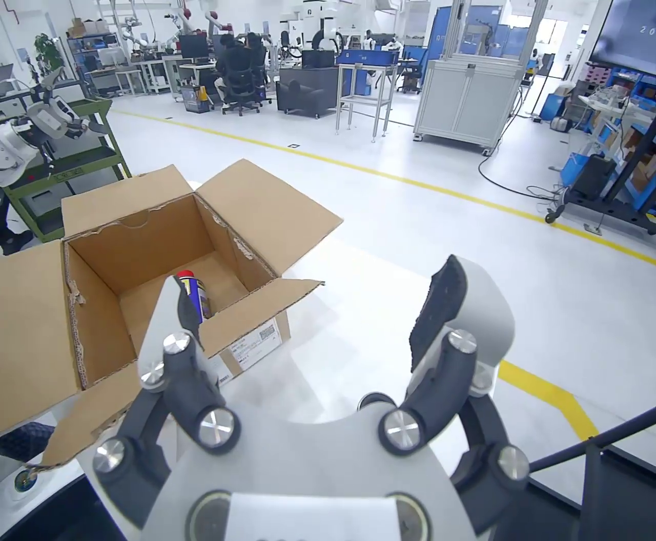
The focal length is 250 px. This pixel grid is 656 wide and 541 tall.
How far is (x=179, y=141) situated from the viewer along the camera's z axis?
3030 millimetres

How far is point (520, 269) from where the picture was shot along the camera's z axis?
1367 mm

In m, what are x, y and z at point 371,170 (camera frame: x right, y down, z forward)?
(0.513, -0.905, 2.411)

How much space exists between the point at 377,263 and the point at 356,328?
179mm

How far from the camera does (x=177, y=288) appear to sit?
0.104 m

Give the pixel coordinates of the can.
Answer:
[196,298]

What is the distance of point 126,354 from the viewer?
0.363 m

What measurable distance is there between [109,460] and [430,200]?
220.0 cm

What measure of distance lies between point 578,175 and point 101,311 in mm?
2740

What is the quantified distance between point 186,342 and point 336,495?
62mm

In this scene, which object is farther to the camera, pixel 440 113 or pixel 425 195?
pixel 440 113

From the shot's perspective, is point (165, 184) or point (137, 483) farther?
point (165, 184)

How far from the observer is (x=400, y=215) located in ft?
5.971

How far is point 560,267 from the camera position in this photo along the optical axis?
137.0cm

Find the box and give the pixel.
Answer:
(267, 220)

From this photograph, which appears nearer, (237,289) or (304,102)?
(237,289)

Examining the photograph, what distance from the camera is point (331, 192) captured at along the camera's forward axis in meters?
2.110

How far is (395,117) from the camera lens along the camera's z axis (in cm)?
372.6

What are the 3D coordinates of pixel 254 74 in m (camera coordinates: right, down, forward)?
(-1.057, -3.044, 3.840)
